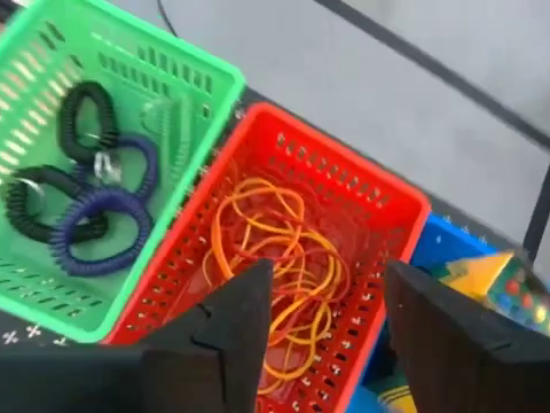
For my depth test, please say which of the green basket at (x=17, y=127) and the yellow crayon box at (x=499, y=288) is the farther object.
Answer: green basket
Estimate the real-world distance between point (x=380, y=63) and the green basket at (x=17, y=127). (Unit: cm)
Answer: 140.4
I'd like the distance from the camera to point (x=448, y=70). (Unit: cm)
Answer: 144.3
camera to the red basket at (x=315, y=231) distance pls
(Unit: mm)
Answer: 232
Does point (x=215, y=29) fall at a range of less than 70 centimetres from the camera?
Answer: no
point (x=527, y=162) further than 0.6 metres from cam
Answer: yes
